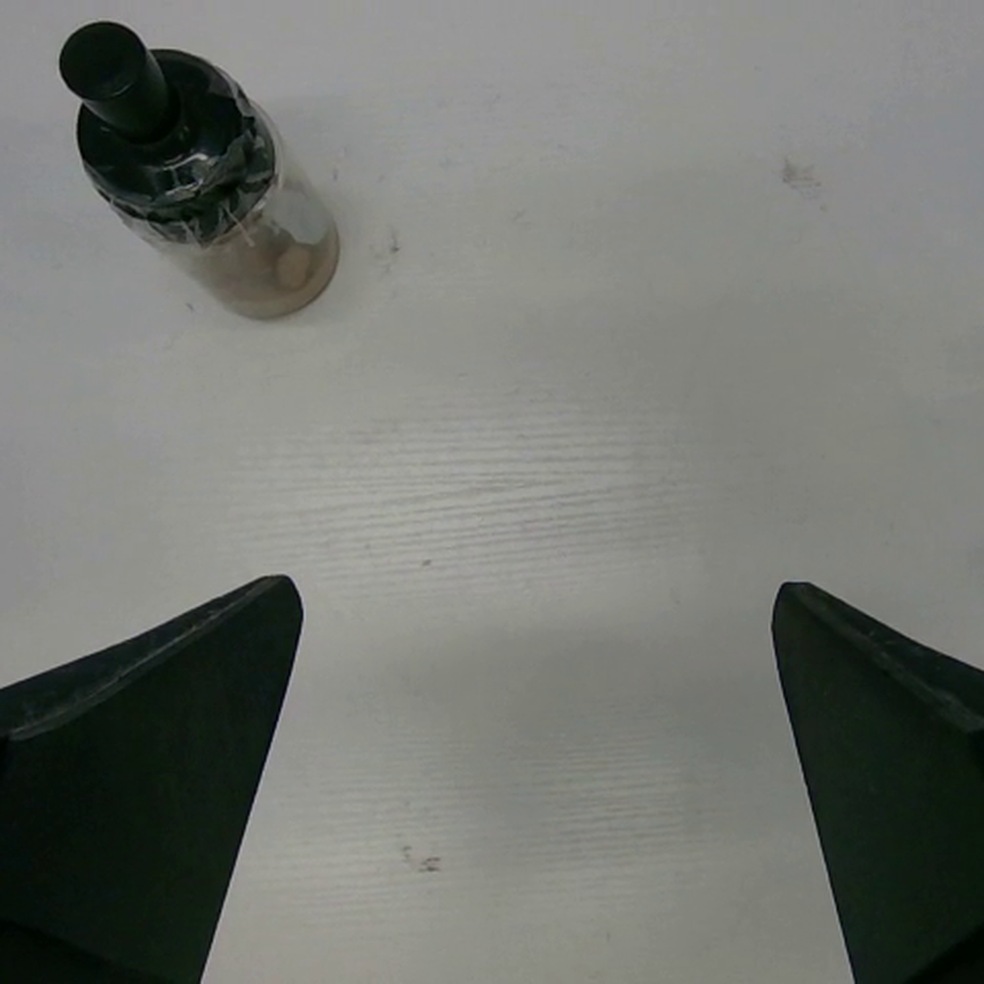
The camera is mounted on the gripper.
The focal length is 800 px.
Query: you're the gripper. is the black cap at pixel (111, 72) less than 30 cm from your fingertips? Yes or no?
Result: Yes
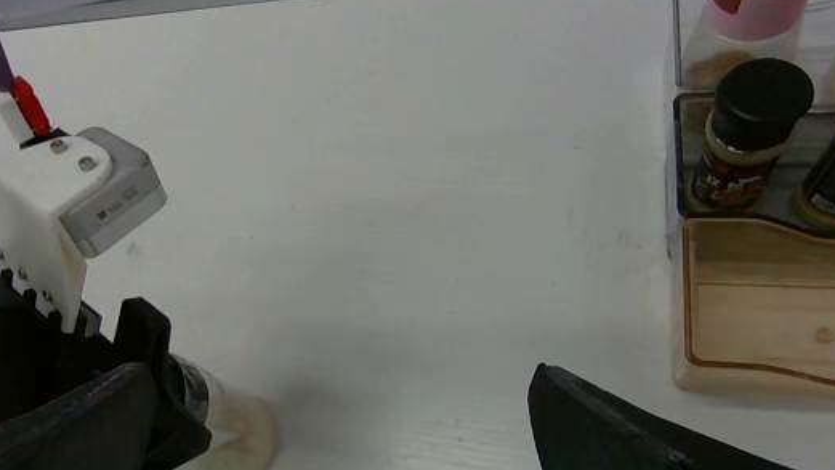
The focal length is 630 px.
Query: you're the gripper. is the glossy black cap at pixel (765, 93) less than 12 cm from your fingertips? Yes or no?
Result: No
